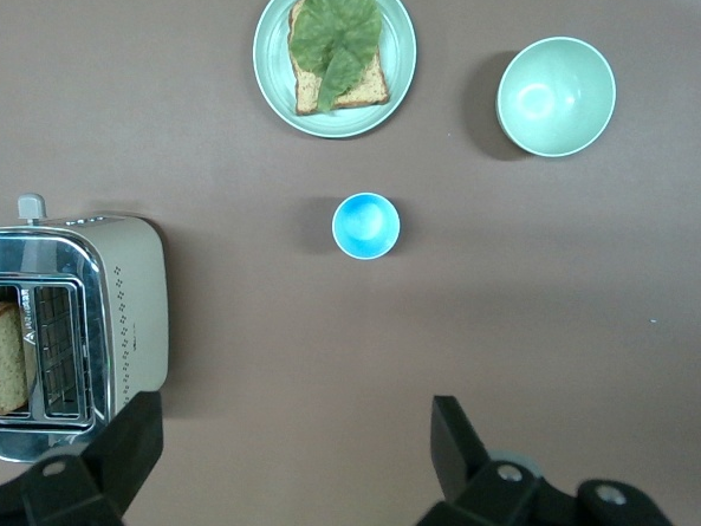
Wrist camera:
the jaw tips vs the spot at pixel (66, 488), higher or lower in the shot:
higher
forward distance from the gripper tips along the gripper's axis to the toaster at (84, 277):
0.282 meters
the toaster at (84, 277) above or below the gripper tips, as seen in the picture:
above
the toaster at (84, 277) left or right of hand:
left
